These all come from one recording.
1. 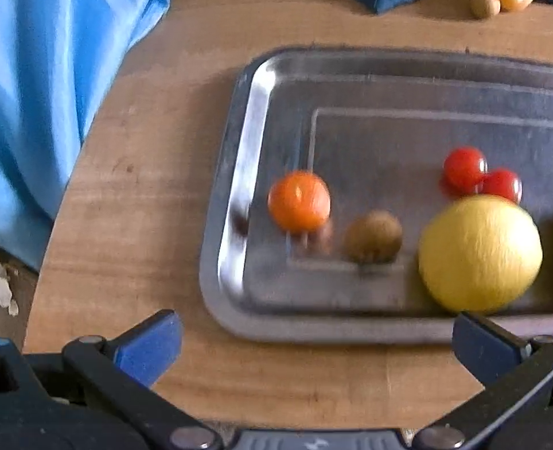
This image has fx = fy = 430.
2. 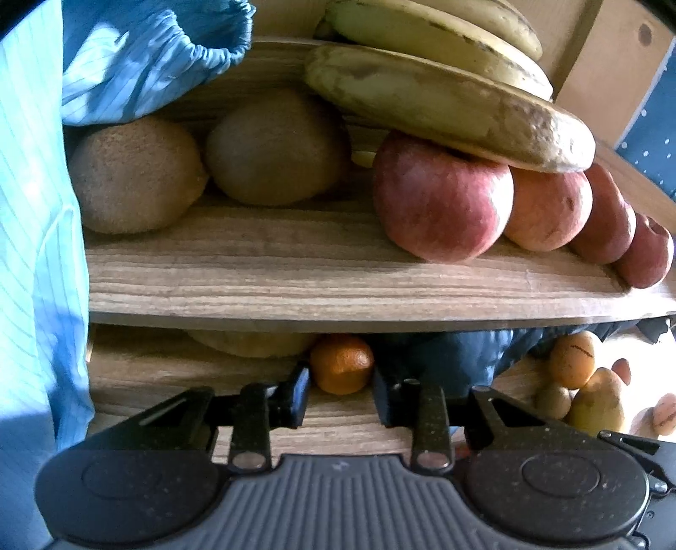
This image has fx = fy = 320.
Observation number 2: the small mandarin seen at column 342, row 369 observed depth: 15 cm
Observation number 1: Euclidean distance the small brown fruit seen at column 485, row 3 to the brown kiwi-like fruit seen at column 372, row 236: 24 cm
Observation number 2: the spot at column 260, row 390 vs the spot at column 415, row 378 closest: The spot at column 260, row 390
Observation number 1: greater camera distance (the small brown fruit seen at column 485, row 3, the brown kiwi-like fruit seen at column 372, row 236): The small brown fruit
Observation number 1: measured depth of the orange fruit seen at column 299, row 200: 22 cm
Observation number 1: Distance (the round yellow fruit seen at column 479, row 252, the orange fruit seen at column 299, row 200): 9 cm
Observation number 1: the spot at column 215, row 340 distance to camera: 21 cm
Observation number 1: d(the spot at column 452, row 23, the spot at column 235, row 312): 29 cm
